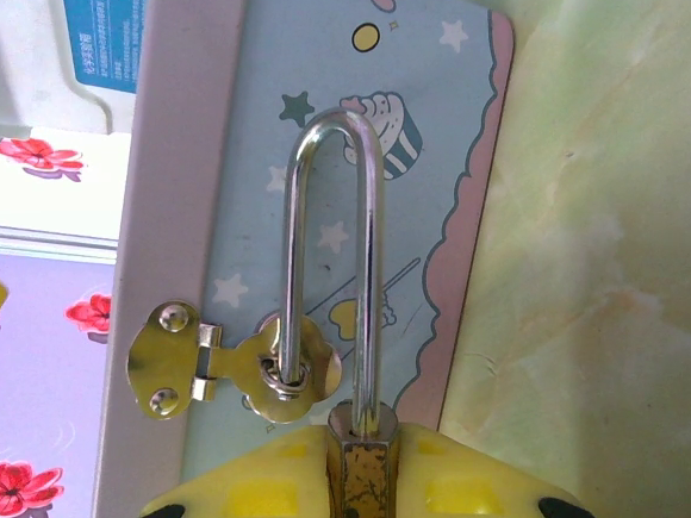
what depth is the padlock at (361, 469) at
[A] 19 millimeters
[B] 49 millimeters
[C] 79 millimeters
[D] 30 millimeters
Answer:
[C] 79 millimeters
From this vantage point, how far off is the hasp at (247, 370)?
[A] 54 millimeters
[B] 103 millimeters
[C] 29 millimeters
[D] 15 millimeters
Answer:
[B] 103 millimeters
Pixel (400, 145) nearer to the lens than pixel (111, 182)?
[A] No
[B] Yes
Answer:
[B] Yes
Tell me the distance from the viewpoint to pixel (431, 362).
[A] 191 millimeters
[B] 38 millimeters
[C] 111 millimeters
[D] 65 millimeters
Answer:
[C] 111 millimeters
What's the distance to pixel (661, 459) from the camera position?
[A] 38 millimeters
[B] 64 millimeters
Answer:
[B] 64 millimeters
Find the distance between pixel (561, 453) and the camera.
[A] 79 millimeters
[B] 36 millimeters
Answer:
[A] 79 millimeters
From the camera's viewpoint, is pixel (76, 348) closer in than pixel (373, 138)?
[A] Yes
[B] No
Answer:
[B] No
